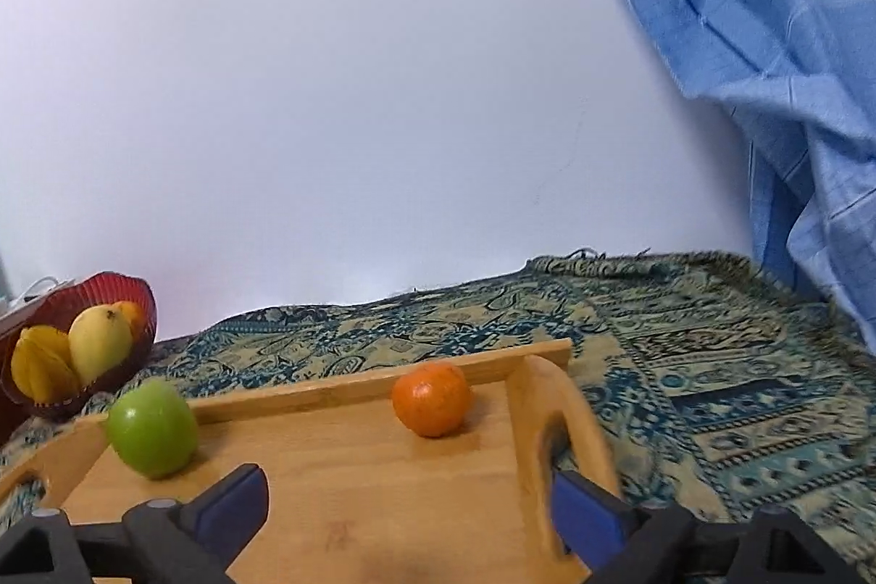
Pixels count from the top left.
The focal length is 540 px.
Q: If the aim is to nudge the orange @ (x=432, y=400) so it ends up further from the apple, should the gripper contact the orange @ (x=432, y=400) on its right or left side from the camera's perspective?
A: Left.
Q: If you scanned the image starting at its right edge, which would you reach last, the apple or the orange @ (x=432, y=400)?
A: The apple.
